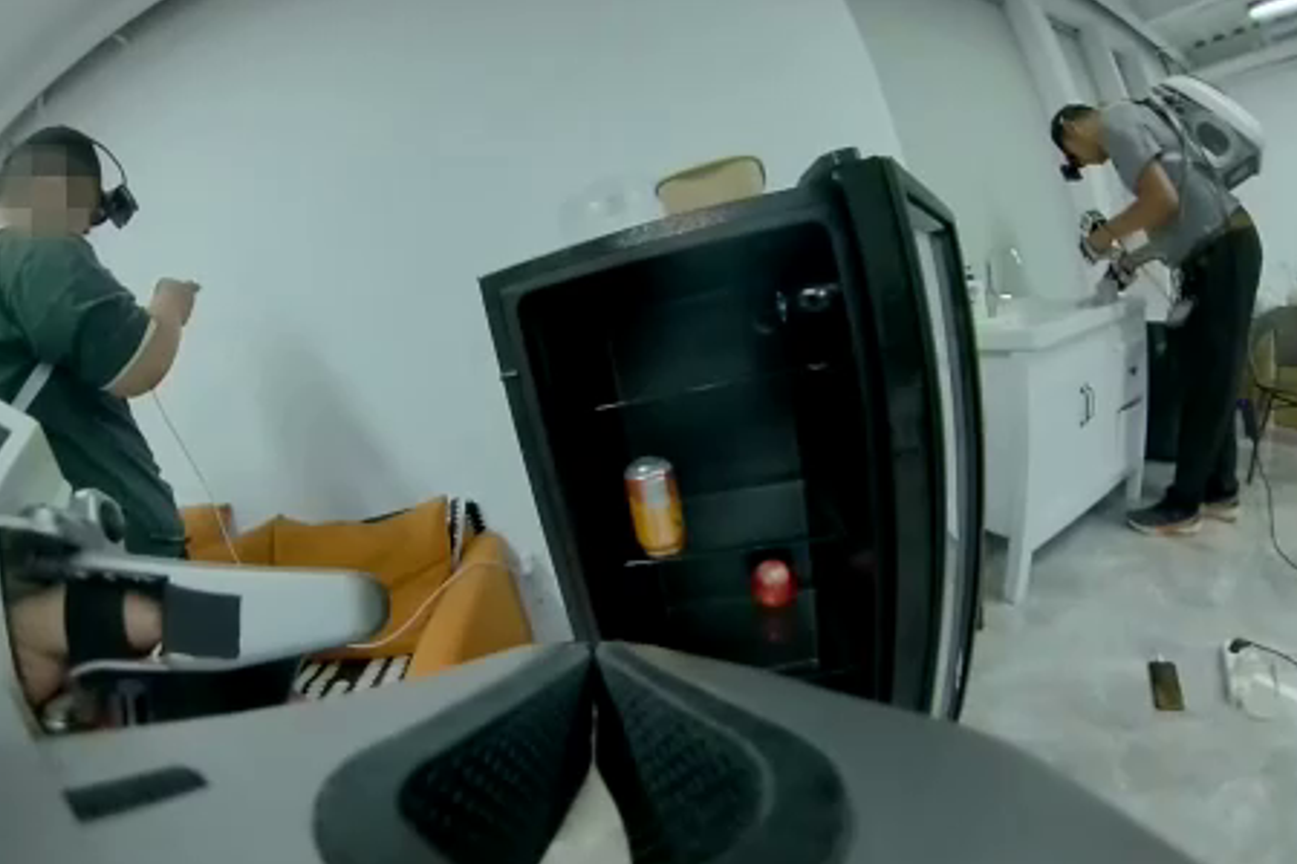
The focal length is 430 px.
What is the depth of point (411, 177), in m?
1.06
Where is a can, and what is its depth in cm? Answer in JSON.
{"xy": [651, 486], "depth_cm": 52.2}
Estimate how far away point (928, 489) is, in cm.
31.8
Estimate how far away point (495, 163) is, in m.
1.07
